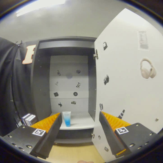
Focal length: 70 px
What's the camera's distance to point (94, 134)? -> 0.347 meters.
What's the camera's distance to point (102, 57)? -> 0.316 meters.
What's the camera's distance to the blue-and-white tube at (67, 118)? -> 0.379 meters.
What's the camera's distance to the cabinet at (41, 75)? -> 0.434 meters.
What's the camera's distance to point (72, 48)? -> 0.411 meters.
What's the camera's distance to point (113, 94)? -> 0.225 meters.
